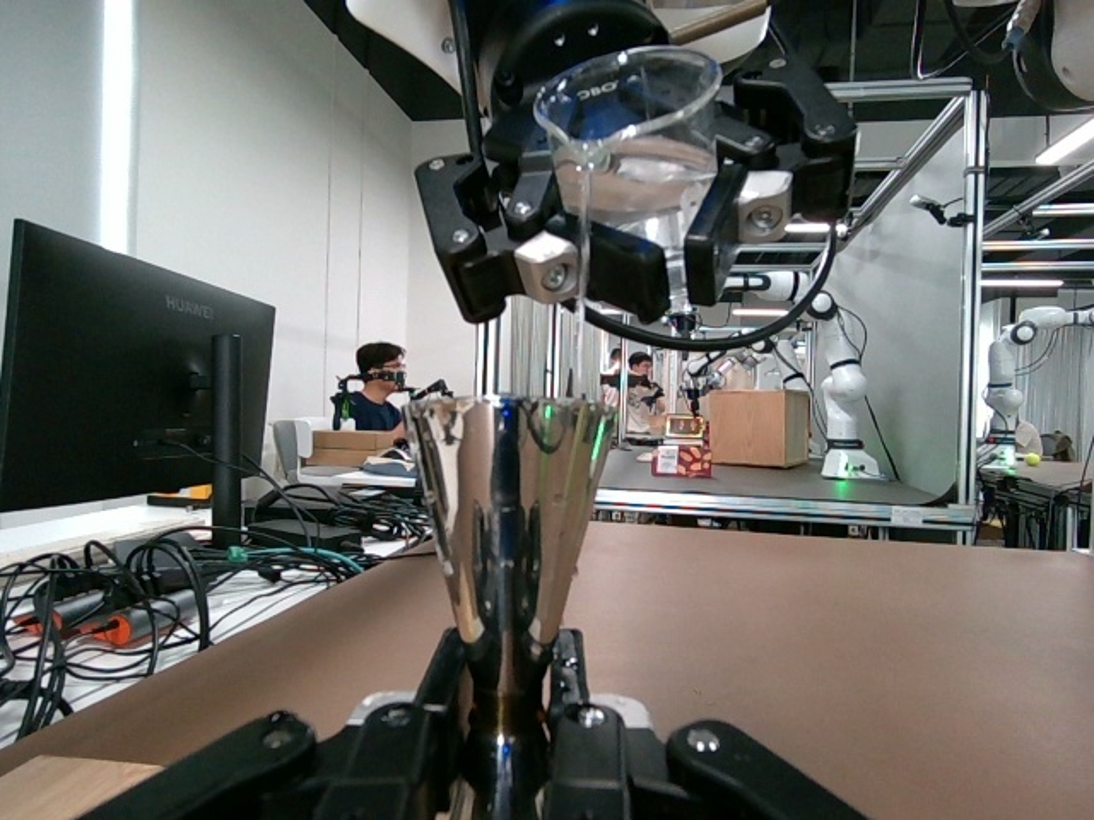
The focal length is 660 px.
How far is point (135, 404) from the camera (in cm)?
89.0
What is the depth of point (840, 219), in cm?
22.6
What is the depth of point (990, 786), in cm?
42.9
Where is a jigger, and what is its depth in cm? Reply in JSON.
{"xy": [510, 468], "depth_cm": 10.5}
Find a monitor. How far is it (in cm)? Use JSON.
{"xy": [111, 371], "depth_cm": 84.5}
